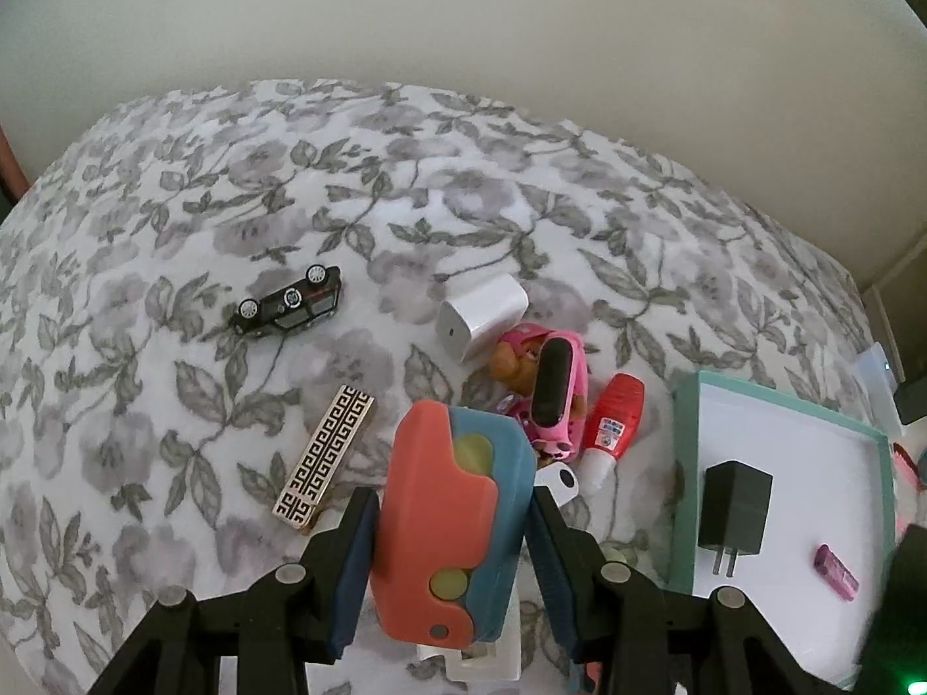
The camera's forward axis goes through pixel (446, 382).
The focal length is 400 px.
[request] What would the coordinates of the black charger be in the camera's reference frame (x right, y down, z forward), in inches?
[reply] [6.5, 2.4, 7.2]
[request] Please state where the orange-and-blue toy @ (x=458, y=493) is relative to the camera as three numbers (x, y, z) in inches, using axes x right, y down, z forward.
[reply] [0.1, 1.0, 4.1]
